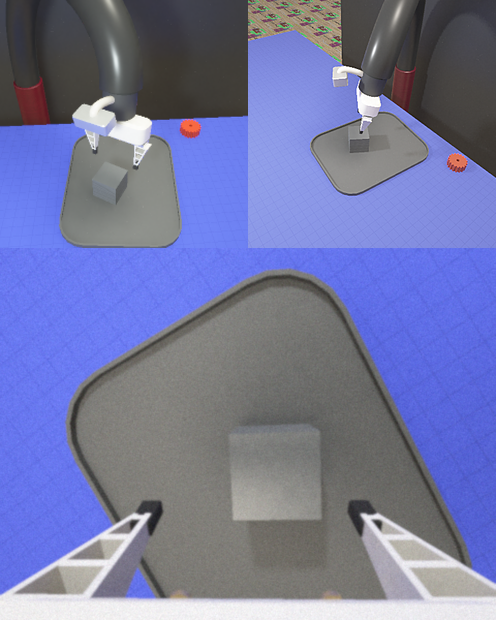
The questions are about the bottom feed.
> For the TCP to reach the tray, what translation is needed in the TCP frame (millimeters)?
0 millimeters left, 39 millimeters up and 117 millimeters forward to reach the tray.
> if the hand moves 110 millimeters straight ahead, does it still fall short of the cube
no
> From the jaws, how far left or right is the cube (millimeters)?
13 millimeters right, approximately.
